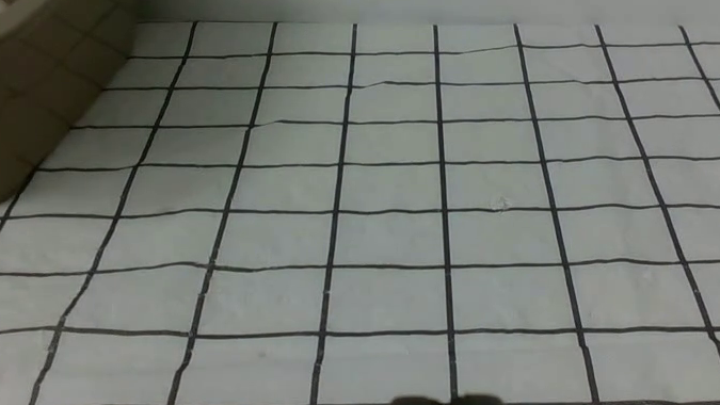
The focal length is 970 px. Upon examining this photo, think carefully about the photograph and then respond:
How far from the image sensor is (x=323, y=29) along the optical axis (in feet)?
1.92

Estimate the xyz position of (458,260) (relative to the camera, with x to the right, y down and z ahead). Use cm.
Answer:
(4.0, 2.4, 39.1)

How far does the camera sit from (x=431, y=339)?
352 mm

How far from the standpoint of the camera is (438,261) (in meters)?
0.39

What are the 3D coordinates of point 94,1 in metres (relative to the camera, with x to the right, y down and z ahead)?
(-0.127, -0.097, 0.477)

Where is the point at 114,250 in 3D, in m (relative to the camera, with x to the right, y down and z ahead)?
(-0.102, 0.020, 0.410)

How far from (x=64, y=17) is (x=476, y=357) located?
0.24 meters

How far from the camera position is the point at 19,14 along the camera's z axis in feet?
1.27

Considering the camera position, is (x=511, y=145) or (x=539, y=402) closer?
(x=539, y=402)

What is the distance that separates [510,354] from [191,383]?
4.44 inches

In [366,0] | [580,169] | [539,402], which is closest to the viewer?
[539,402]

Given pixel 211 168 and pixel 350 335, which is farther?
pixel 211 168

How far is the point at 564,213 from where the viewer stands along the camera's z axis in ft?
1.36

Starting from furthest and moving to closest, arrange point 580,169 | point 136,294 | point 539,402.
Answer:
point 580,169 → point 136,294 → point 539,402

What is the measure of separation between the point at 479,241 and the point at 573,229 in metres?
0.04

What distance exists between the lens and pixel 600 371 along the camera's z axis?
33.3 centimetres

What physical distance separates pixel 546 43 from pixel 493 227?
0.19 meters

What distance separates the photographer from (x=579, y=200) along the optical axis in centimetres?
42.2

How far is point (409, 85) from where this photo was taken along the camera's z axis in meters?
0.52

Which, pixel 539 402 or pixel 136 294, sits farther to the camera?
pixel 136 294

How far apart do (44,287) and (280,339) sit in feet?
0.34

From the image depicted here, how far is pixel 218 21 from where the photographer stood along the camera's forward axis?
1.968 ft

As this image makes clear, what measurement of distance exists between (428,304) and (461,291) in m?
0.01
